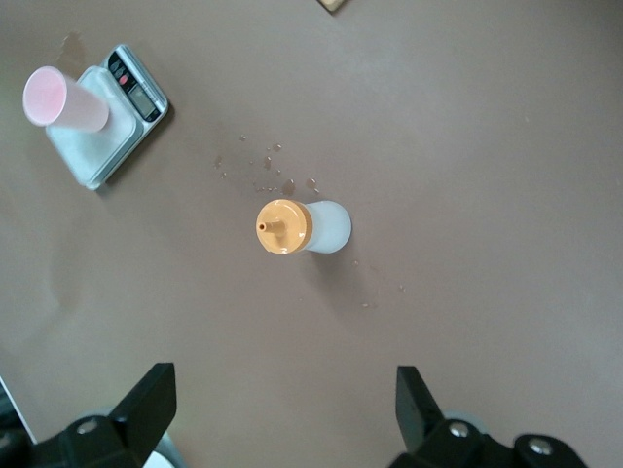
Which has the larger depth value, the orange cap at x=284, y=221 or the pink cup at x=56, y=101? The pink cup, it's more distant.
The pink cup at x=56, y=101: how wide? roughly 6.7 centimetres
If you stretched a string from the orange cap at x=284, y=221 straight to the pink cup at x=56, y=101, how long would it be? ~38.6 centimetres
